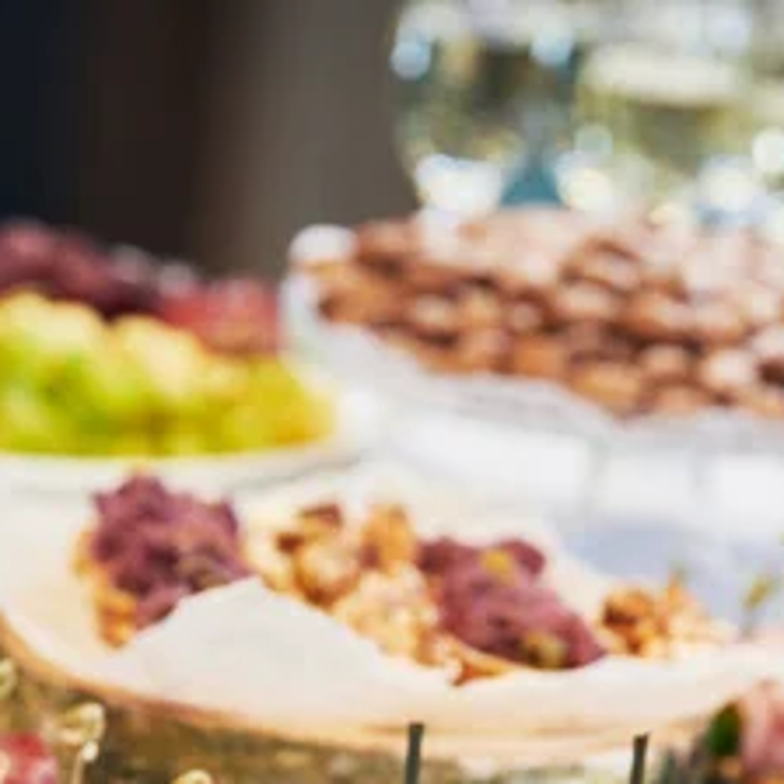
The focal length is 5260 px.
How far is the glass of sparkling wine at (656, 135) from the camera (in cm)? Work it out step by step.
Opposite edges: (574, 127), (750, 127)
Physical size ~ 9.4 cm
Apparent size = 750 - 574 = 176 px
Depth = focal length * physical size / apparent size = 5260 * 9.4 / 176 = 280.9 cm
